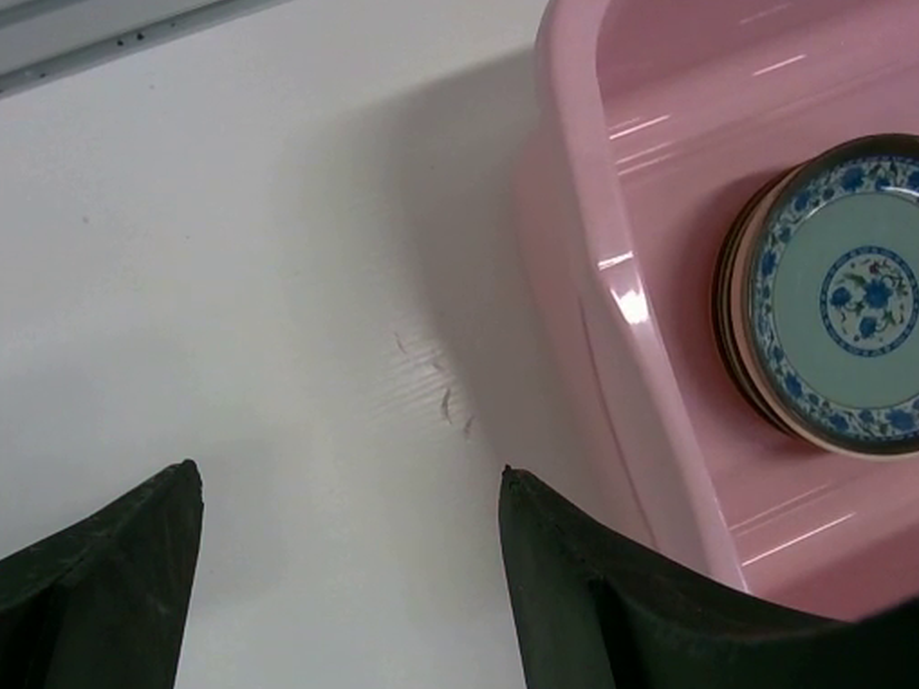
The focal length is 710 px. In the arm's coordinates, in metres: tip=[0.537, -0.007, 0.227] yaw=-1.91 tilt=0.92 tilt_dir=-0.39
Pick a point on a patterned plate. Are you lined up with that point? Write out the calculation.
Patterned plate: at (845, 303)
Where the gripper would land, going straight down: (341, 450)
Gap right in the picture ~ 0.241 m
Gap up in the picture ~ 0.069 m
Picture right, in the arm's axes = (cos(yaw), sin(yaw)) = (cos(-1.91), sin(-1.91)) = (-0.333, -0.943)
Picture up, in the arm's axes = (-sin(yaw), cos(yaw)) = (0.943, -0.333)
Move = gap right * picture right + gap up * picture up = 0.241 * (-0.333, -0.943) + 0.069 * (0.943, -0.333) = (-0.015, -0.250) m
New position = tip + move = (0.537, -0.007) + (-0.015, -0.250) = (0.522, -0.257) m
Length of the move = sqrt((-0.015)**2 + (-0.250)**2) = 0.250 m
Lined up (within 0.02 m)? 0.250 >= 0.02, so no
